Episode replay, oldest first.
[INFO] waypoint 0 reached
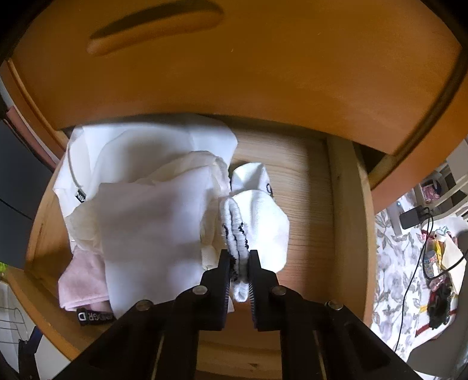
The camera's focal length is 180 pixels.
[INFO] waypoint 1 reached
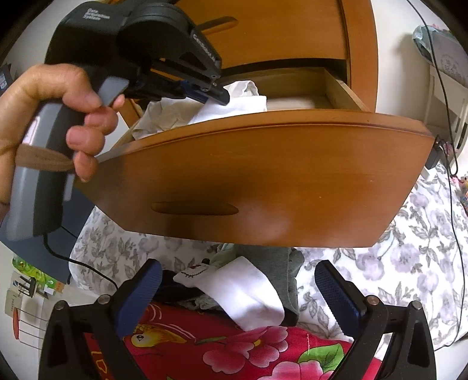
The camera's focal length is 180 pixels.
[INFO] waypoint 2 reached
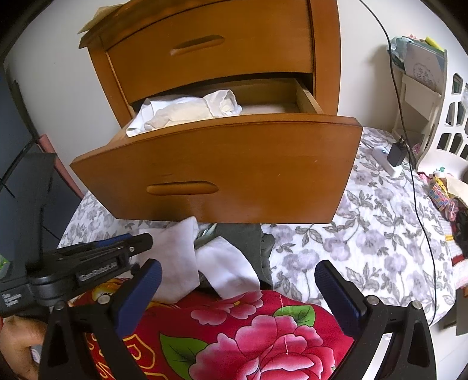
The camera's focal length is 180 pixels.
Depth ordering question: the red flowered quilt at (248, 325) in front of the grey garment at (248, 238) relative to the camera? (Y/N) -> Y
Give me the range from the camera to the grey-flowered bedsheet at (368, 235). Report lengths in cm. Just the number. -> 30.8
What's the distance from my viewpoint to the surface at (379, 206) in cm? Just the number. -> 34.6
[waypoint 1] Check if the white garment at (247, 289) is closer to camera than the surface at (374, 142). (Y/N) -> N
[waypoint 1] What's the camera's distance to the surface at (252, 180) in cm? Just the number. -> 12.4
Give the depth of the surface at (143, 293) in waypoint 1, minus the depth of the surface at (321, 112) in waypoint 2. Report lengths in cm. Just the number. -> -13.7
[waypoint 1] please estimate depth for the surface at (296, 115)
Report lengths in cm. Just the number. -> 8.8
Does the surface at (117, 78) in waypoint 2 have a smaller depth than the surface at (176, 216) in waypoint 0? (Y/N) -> N
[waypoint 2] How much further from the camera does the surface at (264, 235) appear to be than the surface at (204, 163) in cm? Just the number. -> 14.3
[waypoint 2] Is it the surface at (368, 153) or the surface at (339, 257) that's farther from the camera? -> surface at (368, 153)
